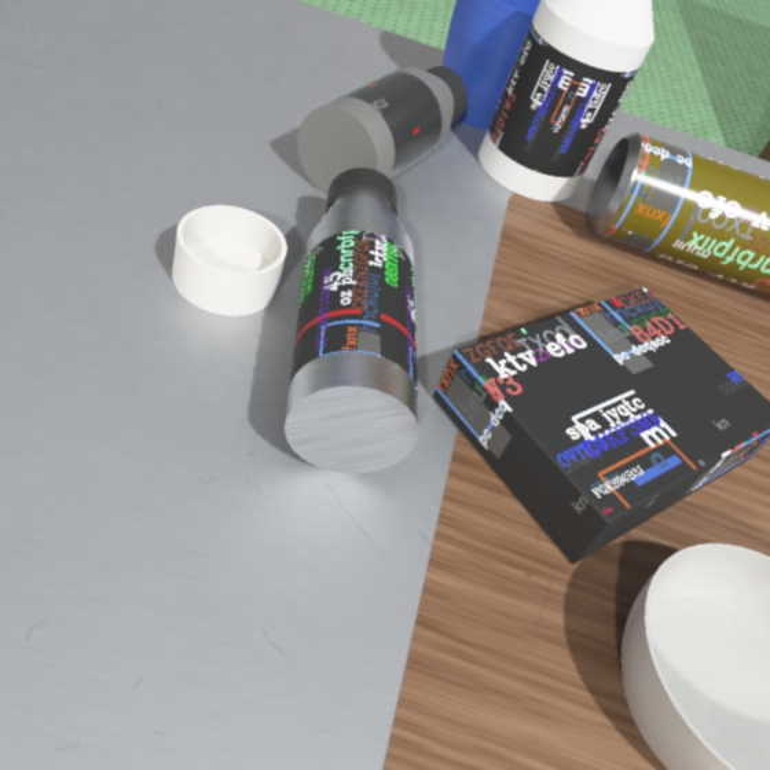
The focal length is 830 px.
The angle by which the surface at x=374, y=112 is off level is 16°.
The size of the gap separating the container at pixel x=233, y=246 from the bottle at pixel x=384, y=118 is 63 millimetres.
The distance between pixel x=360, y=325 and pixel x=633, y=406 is 108 millimetres.
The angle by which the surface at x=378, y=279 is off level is 7°.
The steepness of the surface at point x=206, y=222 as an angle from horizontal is 90°.
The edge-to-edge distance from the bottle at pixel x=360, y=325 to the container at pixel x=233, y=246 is 7 millimetres.
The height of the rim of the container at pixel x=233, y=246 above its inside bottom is 15 millimetres.
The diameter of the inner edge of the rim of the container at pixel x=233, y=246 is 38 millimetres.
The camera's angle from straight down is 46°.
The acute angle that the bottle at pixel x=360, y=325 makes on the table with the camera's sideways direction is 90°.
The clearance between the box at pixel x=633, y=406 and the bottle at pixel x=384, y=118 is 104 millimetres.
